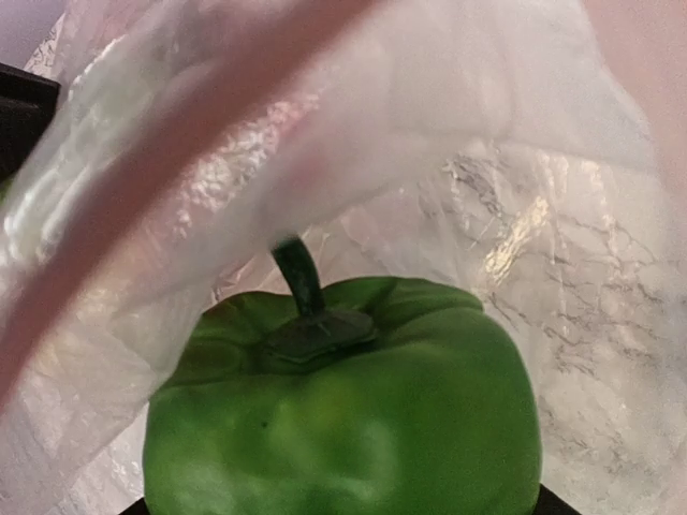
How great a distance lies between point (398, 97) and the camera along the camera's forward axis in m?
0.163

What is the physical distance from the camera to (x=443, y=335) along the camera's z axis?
0.227 ft

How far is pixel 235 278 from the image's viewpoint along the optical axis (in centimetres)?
16.8

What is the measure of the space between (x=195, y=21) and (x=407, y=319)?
0.245 metres

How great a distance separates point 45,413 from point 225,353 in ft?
0.782

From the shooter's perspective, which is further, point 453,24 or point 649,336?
point 453,24

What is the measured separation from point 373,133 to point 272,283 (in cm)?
8.2

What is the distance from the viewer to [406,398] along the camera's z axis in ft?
0.185

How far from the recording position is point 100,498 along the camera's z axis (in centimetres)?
17.3

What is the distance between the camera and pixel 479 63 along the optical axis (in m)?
0.154

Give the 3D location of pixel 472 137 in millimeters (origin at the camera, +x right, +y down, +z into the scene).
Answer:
(61, -52, 150)

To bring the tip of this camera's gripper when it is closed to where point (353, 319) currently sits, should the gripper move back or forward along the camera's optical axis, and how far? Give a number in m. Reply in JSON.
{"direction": "back", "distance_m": 0.017}

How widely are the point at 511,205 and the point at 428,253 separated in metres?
0.041

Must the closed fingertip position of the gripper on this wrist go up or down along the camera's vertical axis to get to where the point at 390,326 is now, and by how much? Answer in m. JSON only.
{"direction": "up", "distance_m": 0.036}

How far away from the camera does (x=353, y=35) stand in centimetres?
17.4

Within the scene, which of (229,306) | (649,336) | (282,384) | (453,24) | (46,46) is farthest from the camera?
(46,46)

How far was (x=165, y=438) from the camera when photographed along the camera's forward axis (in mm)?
59

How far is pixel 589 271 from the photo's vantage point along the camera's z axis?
12.9 cm

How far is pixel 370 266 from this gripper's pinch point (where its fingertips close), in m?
0.077

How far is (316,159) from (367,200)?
0.032 metres

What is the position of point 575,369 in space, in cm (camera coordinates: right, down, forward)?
(9.8, 4.7, 12.4)

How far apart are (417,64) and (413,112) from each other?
0.028m

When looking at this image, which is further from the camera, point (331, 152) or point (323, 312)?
point (331, 152)

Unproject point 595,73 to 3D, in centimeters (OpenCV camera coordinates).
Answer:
(13.0, -9.0, 13.7)

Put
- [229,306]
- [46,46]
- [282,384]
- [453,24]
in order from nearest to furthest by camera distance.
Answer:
[282,384]
[229,306]
[453,24]
[46,46]

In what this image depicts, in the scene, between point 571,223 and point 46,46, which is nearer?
point 571,223

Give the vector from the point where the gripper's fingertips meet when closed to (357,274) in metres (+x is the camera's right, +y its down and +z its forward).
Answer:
(0.007, -0.043, 0.060)
